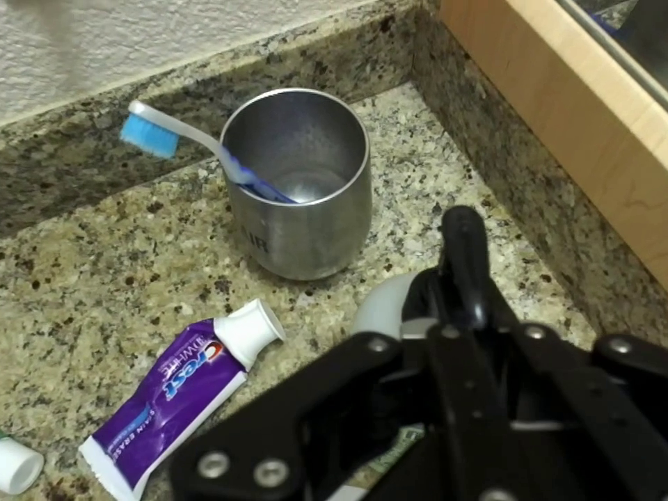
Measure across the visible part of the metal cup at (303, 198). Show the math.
Physical size ≈ 11.3 cm
Edge pixels: (287, 88), (315, 278)
Size in pixels = sqrt((315 - 287)^2 + (278 - 88)^2) = 192 px
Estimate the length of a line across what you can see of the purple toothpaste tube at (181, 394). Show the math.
Physical size ≈ 4.2 cm
Edge pixels: (151, 368), (207, 417)
Size in pixels = sqrt((207 - 151)^2 + (417 - 368)^2) = 74 px
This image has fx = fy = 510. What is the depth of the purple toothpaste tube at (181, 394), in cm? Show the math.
Depth = focal length * physical size / size in pixels = 510 * 4.2 / 74 = 28.9 cm
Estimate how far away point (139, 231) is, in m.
0.362
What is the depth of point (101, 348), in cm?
32.4
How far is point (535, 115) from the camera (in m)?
0.319
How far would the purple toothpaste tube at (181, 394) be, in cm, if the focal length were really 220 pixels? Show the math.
Depth = focal length * physical size / size in pixels = 220 * 4.2 / 74 = 12.5 cm
